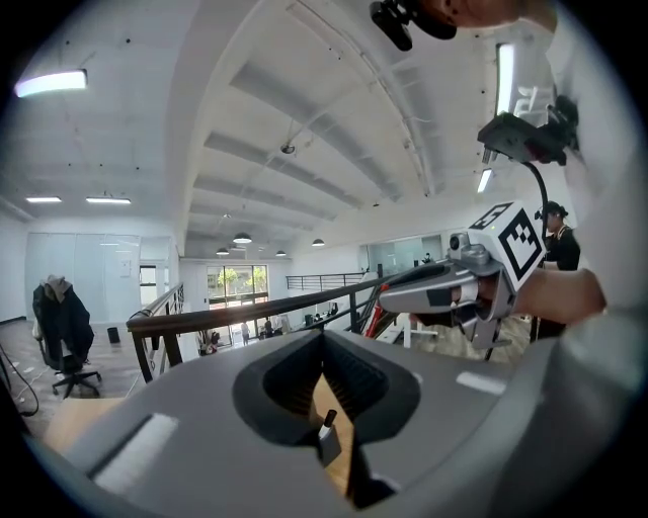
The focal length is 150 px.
### Is the spot at pixel <378, 227> further back in the scene than the spot at pixel <192, 348>?
yes

### For this image, determine the depth of the spot at pixel <347, 180>.
3.83 meters

### How much farther into the scene does the spot at pixel <279, 271> lie than the spot at pixel <245, 238>?
2.45 meters

### So how far is the spot at pixel <347, 180> from the spot at pixel <279, 271>?
4.15 meters

